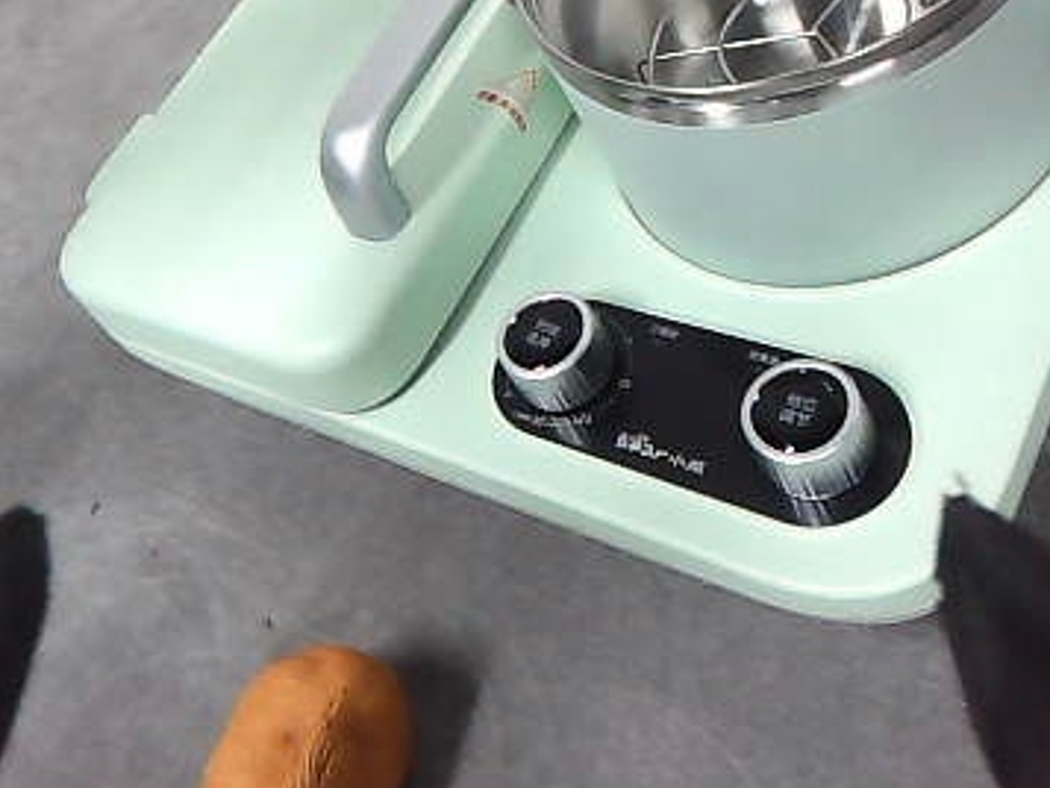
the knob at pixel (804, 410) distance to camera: 36.1 centimetres
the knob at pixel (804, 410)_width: 3.1 centimetres
